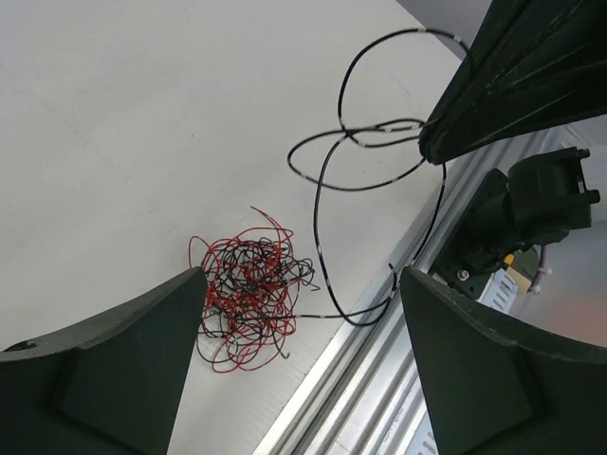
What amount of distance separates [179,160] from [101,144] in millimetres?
78

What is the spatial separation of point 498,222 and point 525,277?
0.395 feet

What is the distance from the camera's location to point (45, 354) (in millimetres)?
65

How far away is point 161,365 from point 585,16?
17.0 centimetres

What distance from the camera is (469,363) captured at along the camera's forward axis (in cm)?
9.0

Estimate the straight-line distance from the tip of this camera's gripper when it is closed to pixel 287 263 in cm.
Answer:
24.7

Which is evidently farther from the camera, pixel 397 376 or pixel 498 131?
pixel 397 376

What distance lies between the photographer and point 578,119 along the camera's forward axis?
0.152 metres

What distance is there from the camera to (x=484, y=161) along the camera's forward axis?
1.782 ft

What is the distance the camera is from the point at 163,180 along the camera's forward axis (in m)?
0.384

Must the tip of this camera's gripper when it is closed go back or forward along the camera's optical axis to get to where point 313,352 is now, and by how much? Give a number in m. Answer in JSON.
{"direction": "forward", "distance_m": 0.231}

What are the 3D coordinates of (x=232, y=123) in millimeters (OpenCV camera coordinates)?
(-84, -127, 430)

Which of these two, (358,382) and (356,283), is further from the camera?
(356,283)

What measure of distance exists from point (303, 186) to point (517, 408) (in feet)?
1.238

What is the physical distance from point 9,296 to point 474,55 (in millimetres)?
380

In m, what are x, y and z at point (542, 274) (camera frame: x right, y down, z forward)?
(0.328, 0.057, 0.512)

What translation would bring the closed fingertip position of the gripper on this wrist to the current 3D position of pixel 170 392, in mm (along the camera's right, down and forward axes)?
(-40, 32, -35)

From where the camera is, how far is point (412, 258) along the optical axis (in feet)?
1.496

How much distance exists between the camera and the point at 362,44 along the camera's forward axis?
539 millimetres

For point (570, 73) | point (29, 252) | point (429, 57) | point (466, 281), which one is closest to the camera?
point (570, 73)

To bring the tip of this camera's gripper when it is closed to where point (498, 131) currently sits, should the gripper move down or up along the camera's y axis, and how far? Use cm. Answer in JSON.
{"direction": "up", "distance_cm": 5.8}

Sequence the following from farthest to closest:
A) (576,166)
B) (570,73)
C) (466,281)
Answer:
(466,281)
(576,166)
(570,73)

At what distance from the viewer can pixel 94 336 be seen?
0.265ft

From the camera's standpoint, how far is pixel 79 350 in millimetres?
71

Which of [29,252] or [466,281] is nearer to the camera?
[29,252]

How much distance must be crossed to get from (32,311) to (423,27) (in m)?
0.646

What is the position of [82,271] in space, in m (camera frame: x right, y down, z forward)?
(-0.203, 0.035, 0.335)
